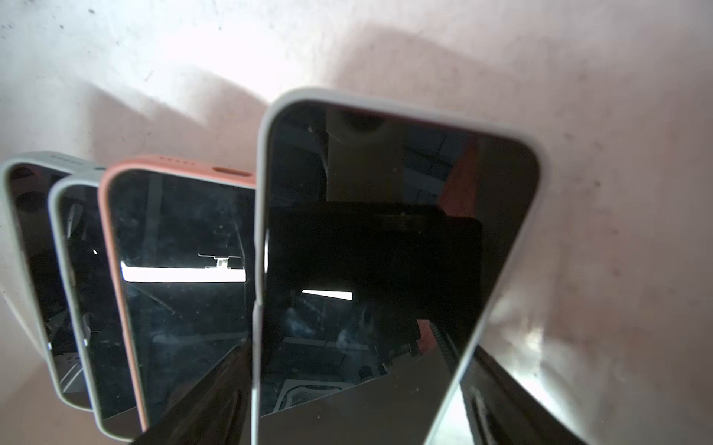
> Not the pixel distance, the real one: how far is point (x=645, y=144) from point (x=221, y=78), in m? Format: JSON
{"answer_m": 0.128}
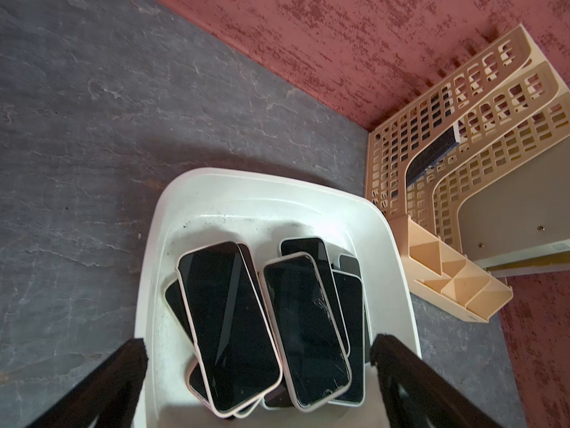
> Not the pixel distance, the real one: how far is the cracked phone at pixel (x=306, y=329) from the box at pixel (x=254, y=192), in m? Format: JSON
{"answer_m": 0.168}
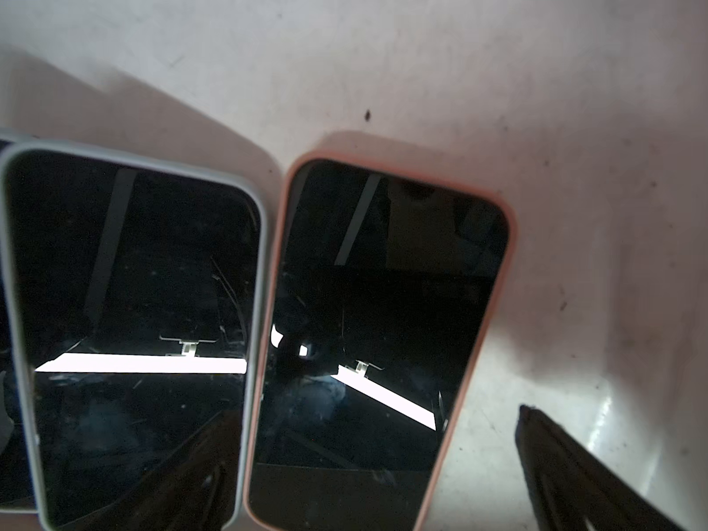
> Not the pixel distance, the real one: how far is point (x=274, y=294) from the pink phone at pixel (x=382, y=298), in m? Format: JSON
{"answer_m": 0.041}
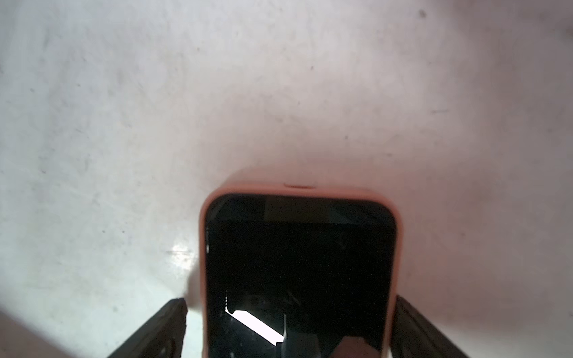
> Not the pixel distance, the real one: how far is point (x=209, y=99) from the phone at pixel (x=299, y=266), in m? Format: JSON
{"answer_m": 0.067}
